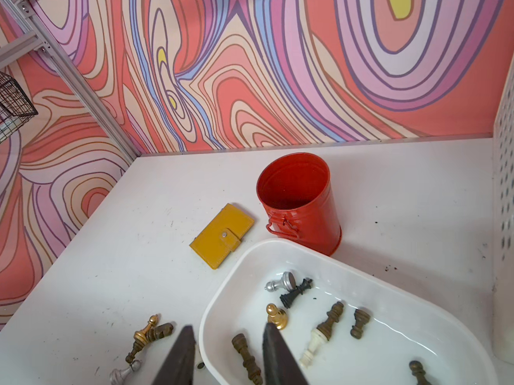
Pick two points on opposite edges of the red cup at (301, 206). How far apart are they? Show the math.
Physical size ≈ 8.5 cm
Endpoints: (266, 213), (333, 200)
Apparent size = √((333 − 266)² + (213 − 200)²) = 68 px
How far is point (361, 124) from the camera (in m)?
0.49
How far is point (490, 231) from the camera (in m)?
0.31
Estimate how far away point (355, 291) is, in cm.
29.8
